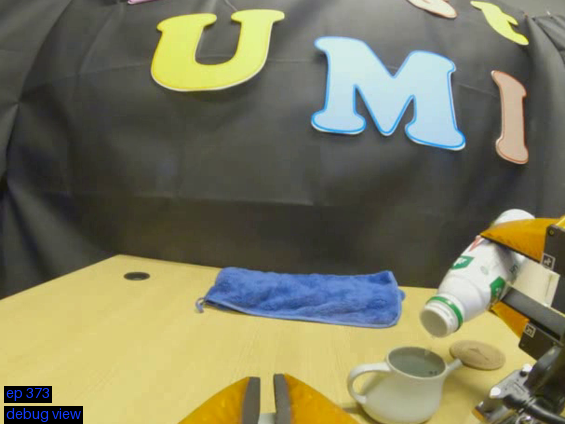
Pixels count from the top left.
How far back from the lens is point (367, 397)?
0.222 metres
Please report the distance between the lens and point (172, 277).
0.632 metres
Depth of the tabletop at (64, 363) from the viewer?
0.231 metres
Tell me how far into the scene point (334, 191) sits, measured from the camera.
0.698 metres
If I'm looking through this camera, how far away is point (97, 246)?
0.729 metres
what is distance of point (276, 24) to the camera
0.686 metres
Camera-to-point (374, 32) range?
0.681 metres
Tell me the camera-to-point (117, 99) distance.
0.661 metres
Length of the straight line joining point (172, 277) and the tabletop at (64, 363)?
0.402 metres
